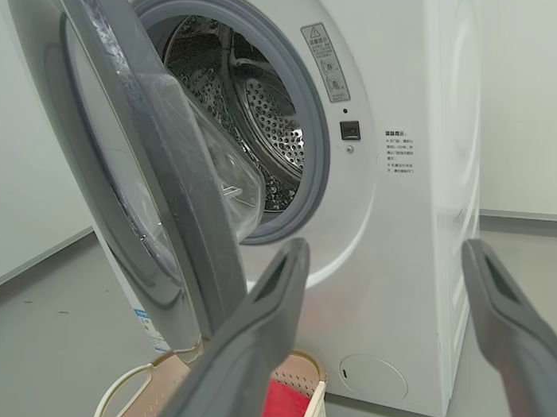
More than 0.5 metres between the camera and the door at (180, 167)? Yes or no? No
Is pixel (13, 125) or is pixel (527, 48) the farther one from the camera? Pixel (13, 125)
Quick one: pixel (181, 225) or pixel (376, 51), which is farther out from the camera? Pixel (376, 51)
